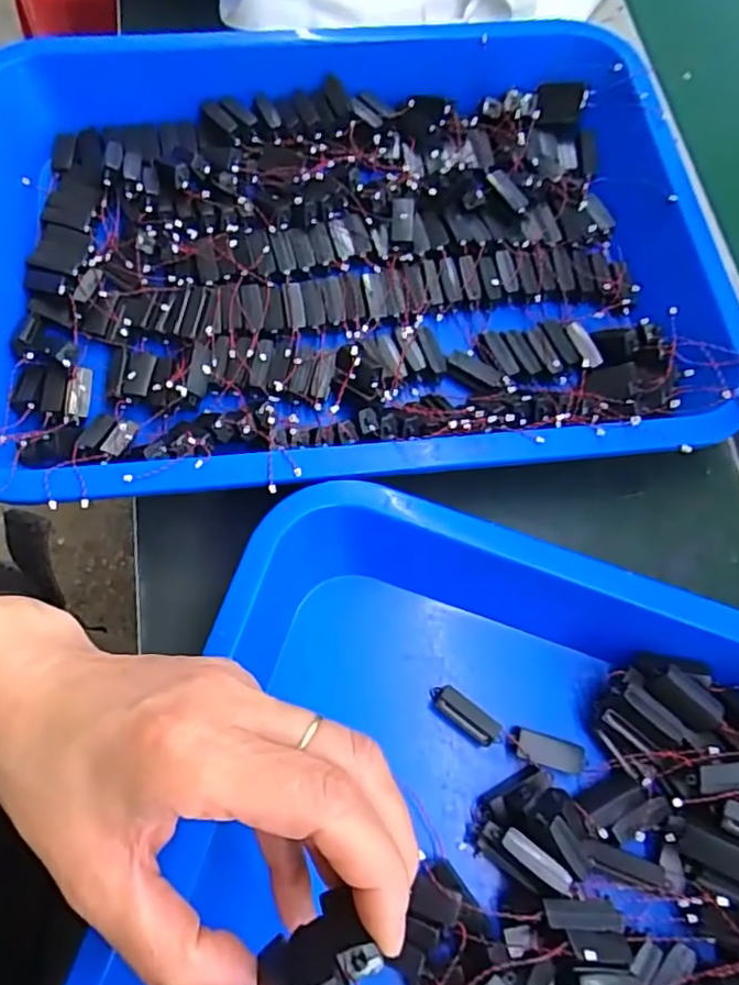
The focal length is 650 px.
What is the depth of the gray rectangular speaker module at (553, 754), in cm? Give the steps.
Edge pixels: (511, 739), (586, 763)
Real size ≈ 3.3 cm
Size in the image = √((586 - 511)² + (763 - 739)²) = 79 px
Depth = focal length × real size / size in the image = 650 × 3.3 / 79 = 27.2 cm
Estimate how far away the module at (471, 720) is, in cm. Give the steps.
Edge pixels: (432, 689), (497, 742)
Real size ≈ 3.6 cm
Size in the image = √((497 - 432)² + (742 - 689)²) = 84 px
Depth = focal length × real size / size in the image = 650 × 3.6 / 84 = 27.9 cm
